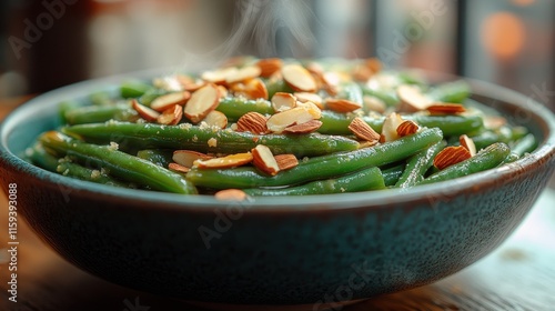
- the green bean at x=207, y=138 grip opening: 0.9 cm
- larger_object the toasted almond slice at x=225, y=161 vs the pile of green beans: the pile of green beans
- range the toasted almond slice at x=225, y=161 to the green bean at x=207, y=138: 2.3 cm
